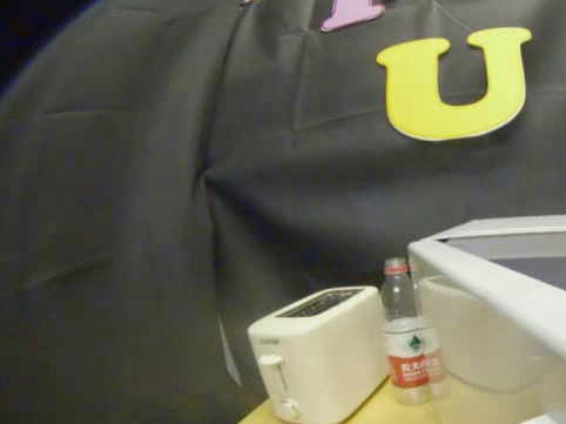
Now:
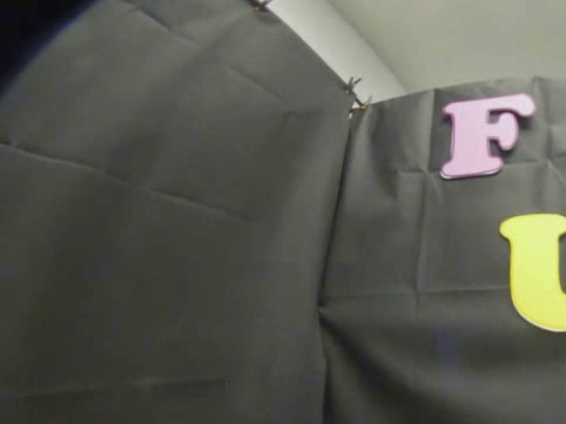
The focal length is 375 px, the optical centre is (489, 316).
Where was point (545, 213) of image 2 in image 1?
[425, 38]
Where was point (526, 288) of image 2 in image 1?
[403, 103]
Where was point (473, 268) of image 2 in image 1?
[349, 98]
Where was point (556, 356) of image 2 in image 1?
[443, 172]
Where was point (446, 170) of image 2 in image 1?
[326, 25]
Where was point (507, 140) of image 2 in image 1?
out of view
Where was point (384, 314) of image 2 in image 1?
[263, 164]
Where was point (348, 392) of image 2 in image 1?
[239, 253]
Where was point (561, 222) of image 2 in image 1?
[442, 43]
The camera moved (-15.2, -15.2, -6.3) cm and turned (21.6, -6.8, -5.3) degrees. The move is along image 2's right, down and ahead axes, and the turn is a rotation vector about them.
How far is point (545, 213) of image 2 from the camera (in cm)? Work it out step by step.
In image 1: (425, 38)
Lens distortion: too large to triangulate
Estimated depth ≈ 93.8 cm
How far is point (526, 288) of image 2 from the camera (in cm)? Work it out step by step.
In image 1: (403, 103)
Lens distortion: too large to triangulate
Estimated depth ≈ 89.8 cm
